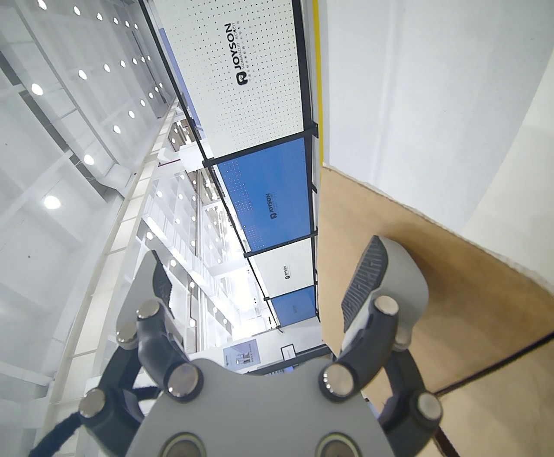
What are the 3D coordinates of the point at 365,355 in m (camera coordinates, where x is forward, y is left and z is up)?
(0.061, -0.029, -0.036)

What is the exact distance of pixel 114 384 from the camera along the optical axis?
0.067 metres

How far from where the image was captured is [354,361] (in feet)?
0.198

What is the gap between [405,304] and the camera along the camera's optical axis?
0.240ft

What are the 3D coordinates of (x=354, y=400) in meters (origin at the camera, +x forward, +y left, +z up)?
(0.054, -0.023, -0.044)

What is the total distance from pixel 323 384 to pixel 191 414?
3.5 cm

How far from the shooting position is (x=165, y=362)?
64 millimetres

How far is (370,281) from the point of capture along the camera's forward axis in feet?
0.270

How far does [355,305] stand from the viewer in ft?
0.276

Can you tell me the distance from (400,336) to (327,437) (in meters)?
0.042

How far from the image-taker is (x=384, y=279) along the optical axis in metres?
0.075

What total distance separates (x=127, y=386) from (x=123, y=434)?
0.67 inches

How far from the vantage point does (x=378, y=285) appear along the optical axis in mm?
76

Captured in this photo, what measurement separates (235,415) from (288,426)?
14 mm

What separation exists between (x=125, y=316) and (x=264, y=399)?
64mm

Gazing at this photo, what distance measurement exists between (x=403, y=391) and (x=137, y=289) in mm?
109

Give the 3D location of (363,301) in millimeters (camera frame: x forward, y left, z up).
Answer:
(80, -37, -27)

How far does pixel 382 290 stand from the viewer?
74mm
